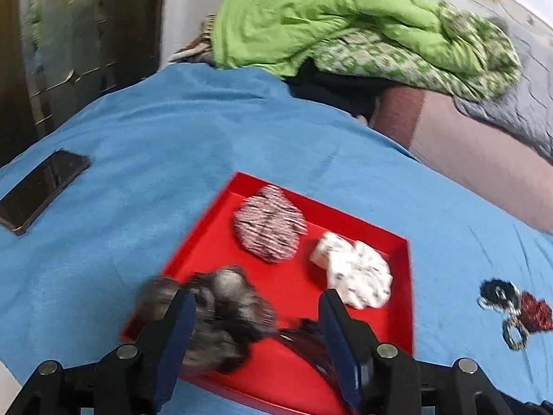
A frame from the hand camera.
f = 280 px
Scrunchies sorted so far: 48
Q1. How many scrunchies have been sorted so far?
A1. So far, 48 scrunchies have been sorted.

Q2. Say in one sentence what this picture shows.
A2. A robot gripper is over a red tray of fabric scrunchies on a blue cloth, with a phone off to one side and bedding piled behind.

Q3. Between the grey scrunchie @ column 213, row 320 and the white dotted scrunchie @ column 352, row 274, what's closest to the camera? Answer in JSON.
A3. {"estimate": "grey scrunchie"}

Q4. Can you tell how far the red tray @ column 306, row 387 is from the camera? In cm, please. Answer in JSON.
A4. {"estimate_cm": 20.7}

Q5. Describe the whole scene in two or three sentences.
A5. A red tray holding scrunchies sits on a surface covered with a blue cloth, with the dark fingers of a gripper in front of it. A dark phone lies to the left, and a few more hair ties lie to the right. Bright green and patterned bedding is heaped at the back.

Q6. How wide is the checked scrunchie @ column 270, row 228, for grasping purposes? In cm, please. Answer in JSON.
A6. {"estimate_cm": 8.1}

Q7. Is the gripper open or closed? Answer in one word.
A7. Open

